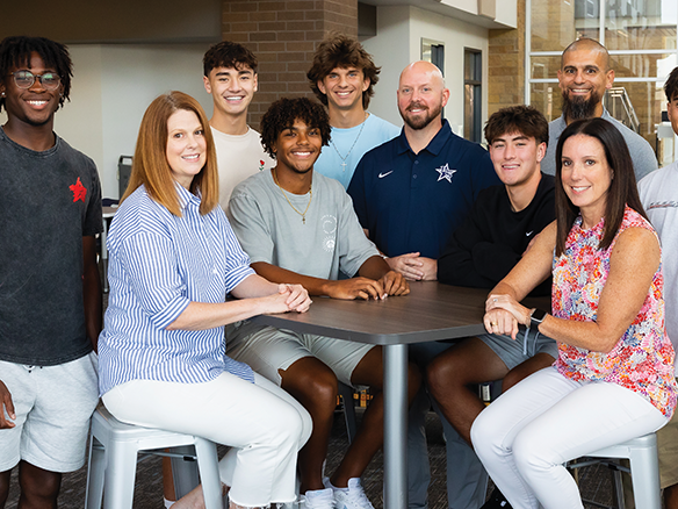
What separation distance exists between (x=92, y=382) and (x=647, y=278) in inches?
60.4

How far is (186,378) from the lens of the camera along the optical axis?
2590mm

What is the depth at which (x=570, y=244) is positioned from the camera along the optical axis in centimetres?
272

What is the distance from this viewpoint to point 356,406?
4.99 metres

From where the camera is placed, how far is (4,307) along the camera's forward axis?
262cm

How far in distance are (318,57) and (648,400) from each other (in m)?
2.08

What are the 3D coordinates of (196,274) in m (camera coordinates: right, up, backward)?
(-0.39, -0.05, -2.70)

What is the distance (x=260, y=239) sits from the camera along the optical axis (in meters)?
3.25

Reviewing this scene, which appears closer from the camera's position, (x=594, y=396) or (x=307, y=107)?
(x=594, y=396)

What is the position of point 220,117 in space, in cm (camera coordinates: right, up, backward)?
(-47, 54, -395)

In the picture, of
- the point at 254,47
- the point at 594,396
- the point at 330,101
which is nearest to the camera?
the point at 594,396

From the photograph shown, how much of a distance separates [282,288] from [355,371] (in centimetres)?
61

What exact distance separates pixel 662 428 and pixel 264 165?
75.4 inches

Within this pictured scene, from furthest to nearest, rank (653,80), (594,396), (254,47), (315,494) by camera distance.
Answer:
(653,80)
(254,47)
(315,494)
(594,396)

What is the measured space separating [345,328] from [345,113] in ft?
5.69

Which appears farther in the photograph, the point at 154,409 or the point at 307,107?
the point at 307,107

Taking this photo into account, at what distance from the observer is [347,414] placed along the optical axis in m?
3.70

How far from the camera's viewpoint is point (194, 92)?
37.7 ft

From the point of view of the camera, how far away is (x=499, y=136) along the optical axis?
10.1ft

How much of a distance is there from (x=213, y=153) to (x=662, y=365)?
1359mm

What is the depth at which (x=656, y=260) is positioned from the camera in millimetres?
2539

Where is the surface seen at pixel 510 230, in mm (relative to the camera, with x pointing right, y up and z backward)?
(556, 77, -3187)

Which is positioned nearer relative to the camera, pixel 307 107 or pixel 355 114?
pixel 307 107
